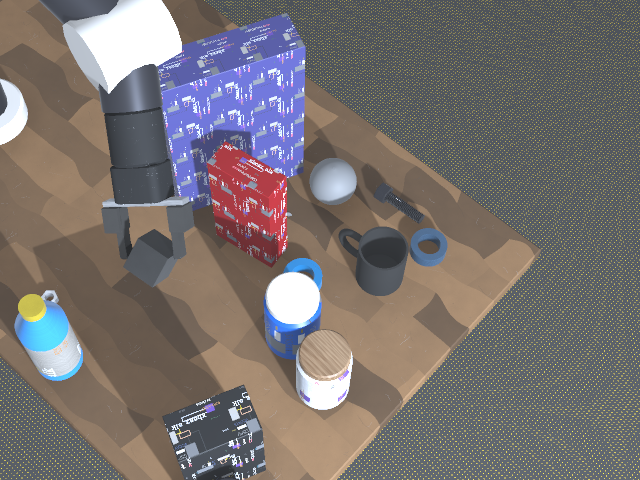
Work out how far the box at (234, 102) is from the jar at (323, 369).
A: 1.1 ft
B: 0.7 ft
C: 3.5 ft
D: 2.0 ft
A
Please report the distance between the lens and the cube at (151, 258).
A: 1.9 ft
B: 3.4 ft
B
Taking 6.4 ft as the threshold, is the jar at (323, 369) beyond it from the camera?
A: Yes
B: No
B
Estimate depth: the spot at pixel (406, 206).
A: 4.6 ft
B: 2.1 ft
A
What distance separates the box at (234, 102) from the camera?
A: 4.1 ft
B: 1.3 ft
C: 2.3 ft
A
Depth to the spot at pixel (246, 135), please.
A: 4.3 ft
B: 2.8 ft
A
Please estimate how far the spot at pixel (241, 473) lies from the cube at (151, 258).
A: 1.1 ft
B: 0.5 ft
A
